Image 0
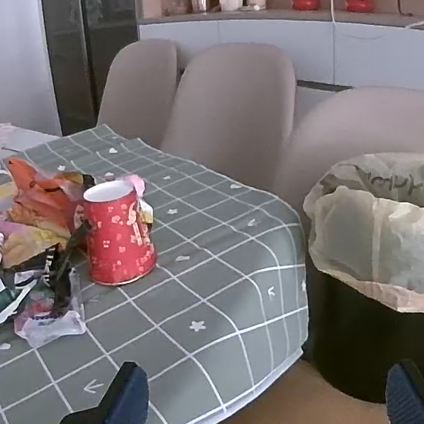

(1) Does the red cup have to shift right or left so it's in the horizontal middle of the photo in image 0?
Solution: Right.
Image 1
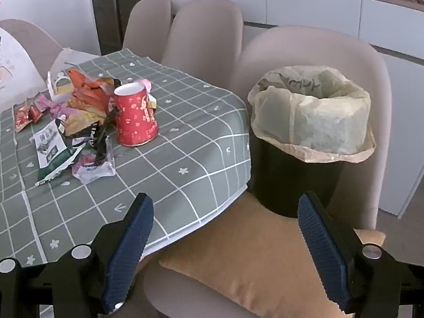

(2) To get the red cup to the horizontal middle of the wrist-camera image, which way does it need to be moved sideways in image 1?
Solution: Right.
